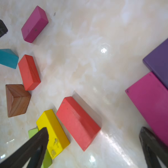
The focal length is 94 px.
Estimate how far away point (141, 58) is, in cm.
10.0
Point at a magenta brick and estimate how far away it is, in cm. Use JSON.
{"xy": [166, 112], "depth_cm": 7.5}
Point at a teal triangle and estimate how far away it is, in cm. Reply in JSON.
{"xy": [6, 58], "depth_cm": 21.3}
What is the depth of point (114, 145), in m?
0.111
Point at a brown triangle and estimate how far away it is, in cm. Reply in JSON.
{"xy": [17, 100], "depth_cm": 17.2}
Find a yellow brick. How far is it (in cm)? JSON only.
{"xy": [53, 130], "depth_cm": 13.7}
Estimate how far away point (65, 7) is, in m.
0.157
